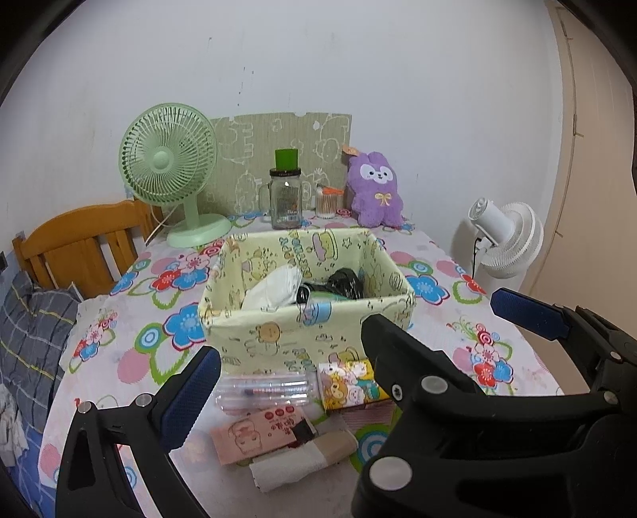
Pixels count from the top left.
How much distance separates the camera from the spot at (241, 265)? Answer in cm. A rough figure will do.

Roughly 33 centimetres

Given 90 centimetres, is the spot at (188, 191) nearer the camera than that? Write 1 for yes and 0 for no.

1

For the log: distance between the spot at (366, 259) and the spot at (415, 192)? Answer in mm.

Roughly 525 millimetres

